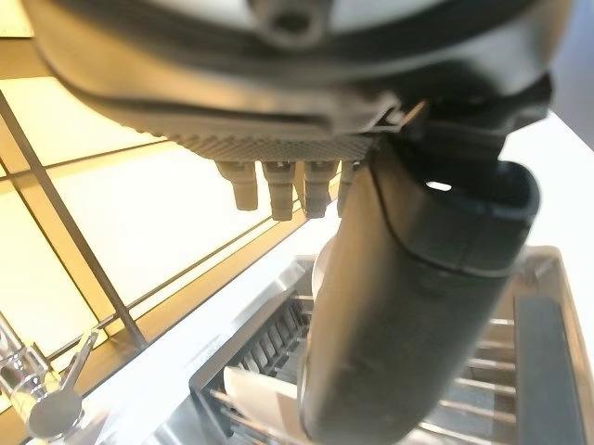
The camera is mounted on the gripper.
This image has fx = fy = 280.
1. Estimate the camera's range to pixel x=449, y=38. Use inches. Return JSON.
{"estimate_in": 1.7}
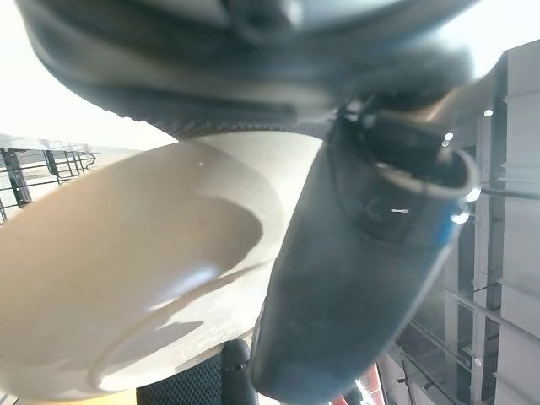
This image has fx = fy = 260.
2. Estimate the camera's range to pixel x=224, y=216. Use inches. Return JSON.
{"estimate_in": 3.6}
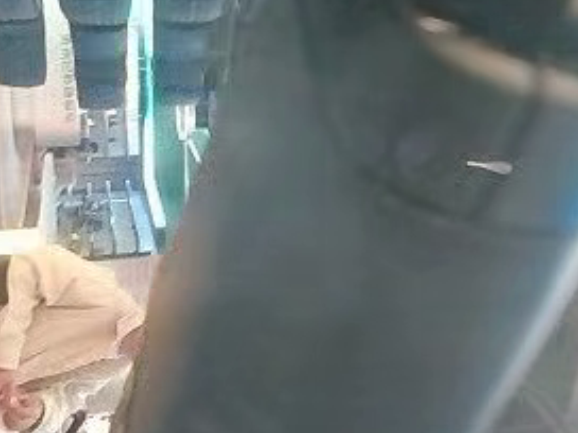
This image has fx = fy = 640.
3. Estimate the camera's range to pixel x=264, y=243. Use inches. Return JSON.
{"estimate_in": 2.7}
